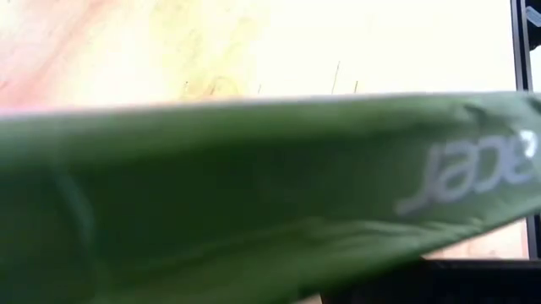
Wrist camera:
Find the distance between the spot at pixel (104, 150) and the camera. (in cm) The spot at pixel (104, 150) sits about 8.6 cm away.
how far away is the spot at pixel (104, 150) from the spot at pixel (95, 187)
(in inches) About 0.5 in, straight-line.
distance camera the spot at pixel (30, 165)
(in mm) Around 79 mm.
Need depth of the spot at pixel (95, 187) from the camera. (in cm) Estimated at 8.4 cm.
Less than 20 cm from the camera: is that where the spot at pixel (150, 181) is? Yes.
